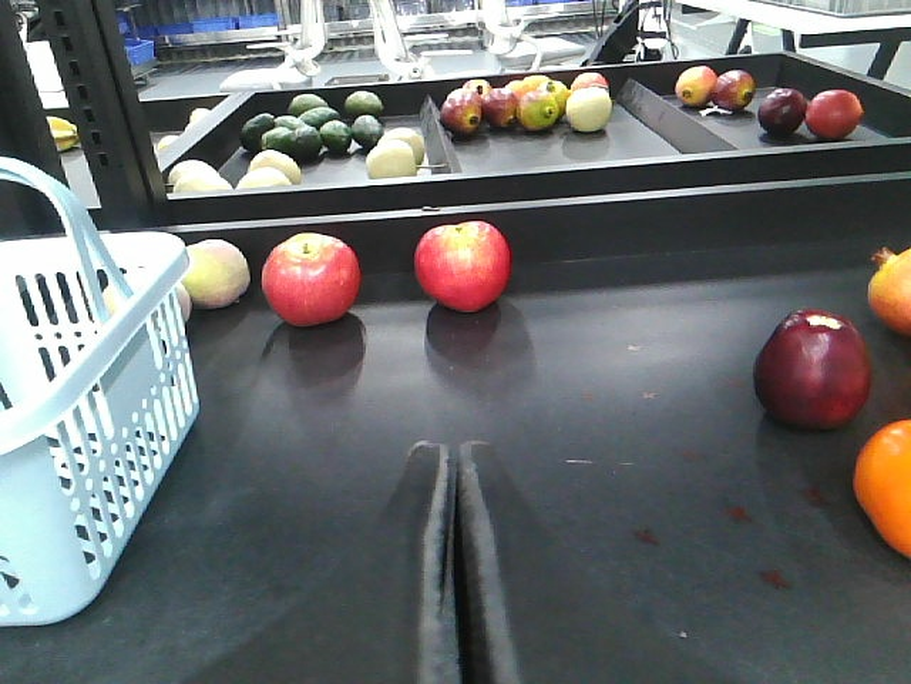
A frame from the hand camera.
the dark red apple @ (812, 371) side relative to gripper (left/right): right
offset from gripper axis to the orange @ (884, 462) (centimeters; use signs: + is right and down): (25.8, 15.7)
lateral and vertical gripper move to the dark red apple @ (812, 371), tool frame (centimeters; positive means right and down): (25.4, 13.9)
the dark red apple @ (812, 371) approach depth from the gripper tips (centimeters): 34.3
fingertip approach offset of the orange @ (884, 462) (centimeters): 25.5
